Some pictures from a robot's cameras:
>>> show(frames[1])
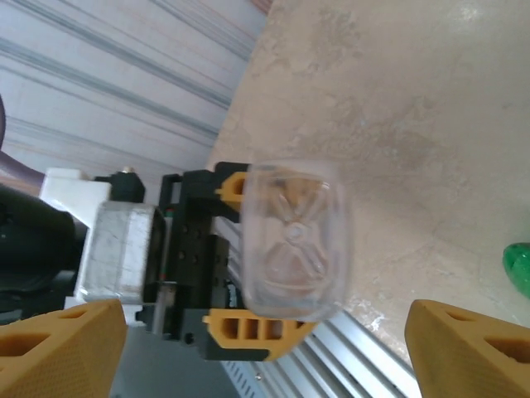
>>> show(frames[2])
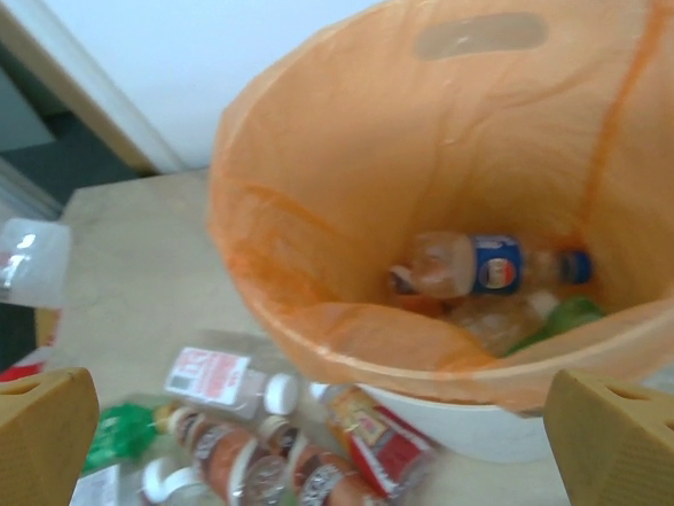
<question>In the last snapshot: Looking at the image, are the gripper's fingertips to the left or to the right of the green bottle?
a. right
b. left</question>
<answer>b.</answer>
